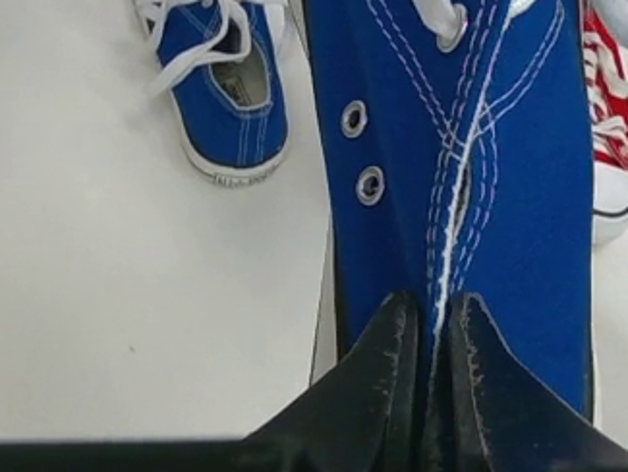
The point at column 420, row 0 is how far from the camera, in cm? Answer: about 16.2 cm
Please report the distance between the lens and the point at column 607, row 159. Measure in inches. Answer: about 20.4 in
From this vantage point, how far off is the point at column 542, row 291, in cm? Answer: about 15.8 cm
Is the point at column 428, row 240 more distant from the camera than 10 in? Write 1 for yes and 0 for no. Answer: 0
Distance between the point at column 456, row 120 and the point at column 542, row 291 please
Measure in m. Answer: about 0.042 m
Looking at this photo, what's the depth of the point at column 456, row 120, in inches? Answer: about 5.8 in
